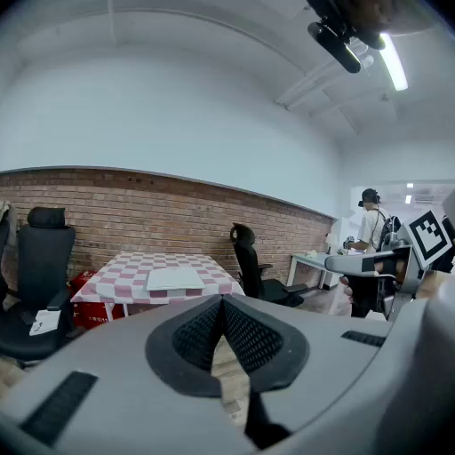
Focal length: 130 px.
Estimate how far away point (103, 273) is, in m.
0.577
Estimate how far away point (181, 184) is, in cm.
115.6
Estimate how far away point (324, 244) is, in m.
2.157
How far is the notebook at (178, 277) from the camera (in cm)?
68.9
